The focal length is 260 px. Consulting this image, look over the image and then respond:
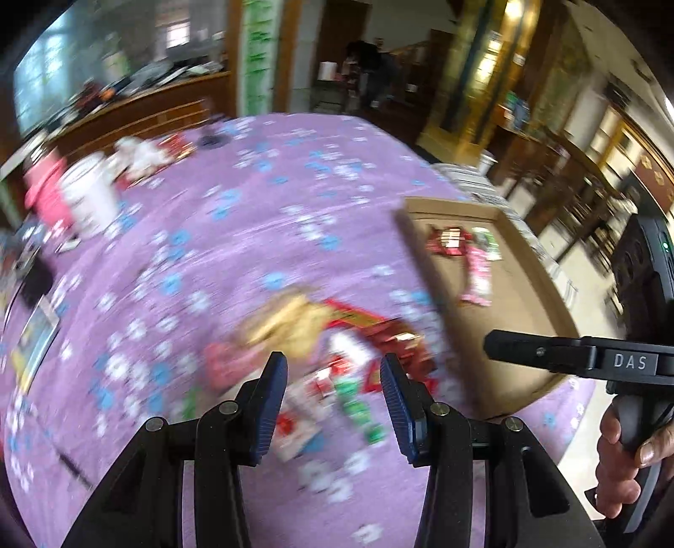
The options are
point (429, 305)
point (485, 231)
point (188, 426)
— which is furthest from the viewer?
point (485, 231)

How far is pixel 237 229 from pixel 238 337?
0.147 meters

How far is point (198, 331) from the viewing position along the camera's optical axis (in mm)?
221

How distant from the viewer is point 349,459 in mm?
177

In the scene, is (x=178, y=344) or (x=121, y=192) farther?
(x=121, y=192)

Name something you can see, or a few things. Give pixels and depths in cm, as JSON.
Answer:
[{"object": "cardboard tray", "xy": [543, 329], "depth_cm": 27.7}]

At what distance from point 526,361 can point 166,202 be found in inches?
17.55

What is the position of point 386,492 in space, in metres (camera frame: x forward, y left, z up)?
(0.162, -0.044, -0.166)

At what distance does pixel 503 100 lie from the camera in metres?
1.353

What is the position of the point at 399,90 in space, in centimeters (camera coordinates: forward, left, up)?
(252.5, -86.4, 257.7)

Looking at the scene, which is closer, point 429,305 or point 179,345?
point 179,345

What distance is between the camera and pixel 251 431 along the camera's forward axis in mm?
69

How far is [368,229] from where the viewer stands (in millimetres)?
342

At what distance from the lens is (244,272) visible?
0.267 m

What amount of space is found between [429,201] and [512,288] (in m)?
0.178

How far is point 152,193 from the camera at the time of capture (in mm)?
327

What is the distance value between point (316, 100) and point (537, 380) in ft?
12.044

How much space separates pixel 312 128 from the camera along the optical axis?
1.777 feet
